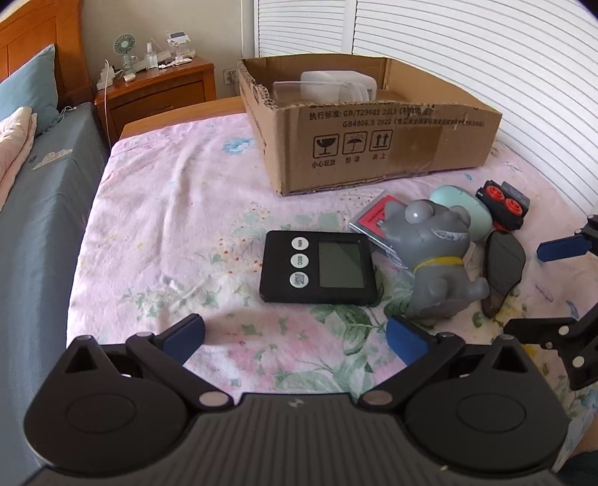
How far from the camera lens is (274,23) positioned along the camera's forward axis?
94.9cm

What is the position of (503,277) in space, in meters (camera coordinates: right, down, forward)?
(0.148, 0.019, 0.158)

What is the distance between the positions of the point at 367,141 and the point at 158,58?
121.4 centimetres

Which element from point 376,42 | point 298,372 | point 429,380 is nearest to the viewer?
point 429,380

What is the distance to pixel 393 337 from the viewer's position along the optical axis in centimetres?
12.9

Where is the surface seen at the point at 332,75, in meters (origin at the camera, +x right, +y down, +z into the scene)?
(0.045, -0.217, 0.293)

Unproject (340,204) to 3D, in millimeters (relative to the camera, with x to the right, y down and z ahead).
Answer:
(35, -37, 216)

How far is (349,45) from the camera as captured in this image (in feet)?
2.15

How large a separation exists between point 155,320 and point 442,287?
0.16m

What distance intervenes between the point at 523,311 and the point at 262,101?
24.5cm

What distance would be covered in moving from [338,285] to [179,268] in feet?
0.34

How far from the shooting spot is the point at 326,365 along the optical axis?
0.14m

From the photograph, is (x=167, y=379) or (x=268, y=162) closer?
(x=167, y=379)

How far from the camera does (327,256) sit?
173mm

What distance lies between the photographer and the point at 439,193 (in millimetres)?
204

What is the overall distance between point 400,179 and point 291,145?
0.11 meters

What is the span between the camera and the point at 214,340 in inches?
5.70

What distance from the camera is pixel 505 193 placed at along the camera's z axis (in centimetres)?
19.8

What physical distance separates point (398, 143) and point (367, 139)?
3.3 cm

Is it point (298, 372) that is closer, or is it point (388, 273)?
point (298, 372)

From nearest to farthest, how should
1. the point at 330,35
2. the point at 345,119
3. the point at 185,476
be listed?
1. the point at 185,476
2. the point at 345,119
3. the point at 330,35

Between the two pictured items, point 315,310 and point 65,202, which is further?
point 65,202

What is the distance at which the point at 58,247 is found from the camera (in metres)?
0.33
